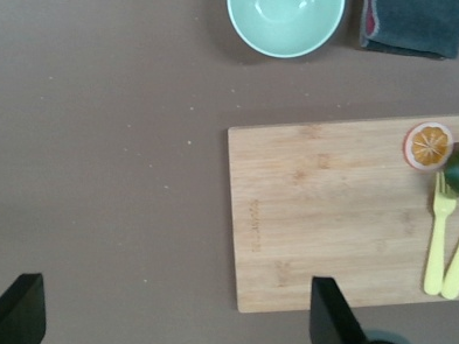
Operator: In gripper-forward terms, how far away is the orange slice seen at (428, 145) from the tips in centimeters?
Robot: 35.9
Operator: Check: the orange slice seen at (428, 145) lies to the left of the end effector? Answer yes or no.
Robot: No.
Operator: Test item: indicate whether the cutting board seen at (329, 199) is located left or right of the gripper.
Robot: right
Operator: The cutting board seen at (329, 199) — how far ahead of the fingertips along the approach axis in centimeters?
Robot: 37.0
